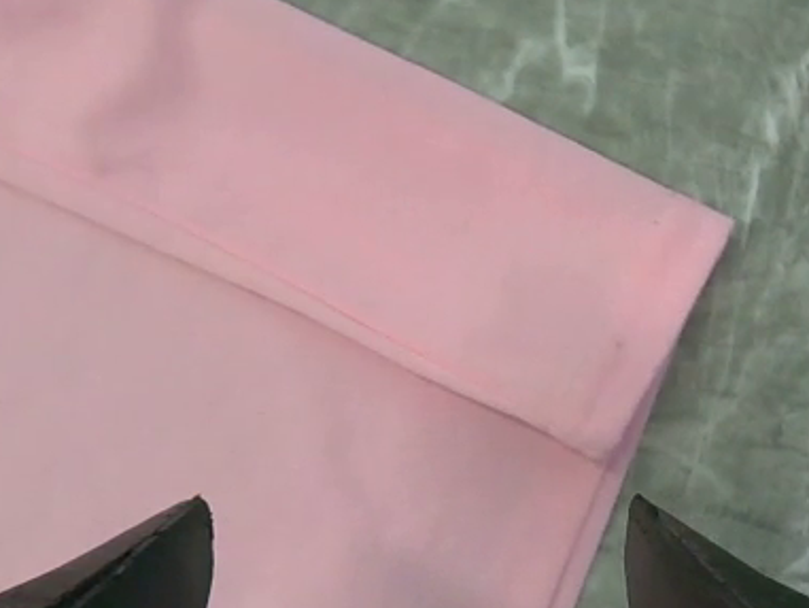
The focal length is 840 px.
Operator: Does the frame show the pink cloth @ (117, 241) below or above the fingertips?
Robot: above
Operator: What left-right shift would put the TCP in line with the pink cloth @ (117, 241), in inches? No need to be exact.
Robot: 3 left
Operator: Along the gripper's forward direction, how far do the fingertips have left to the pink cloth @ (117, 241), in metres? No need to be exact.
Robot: 0.10
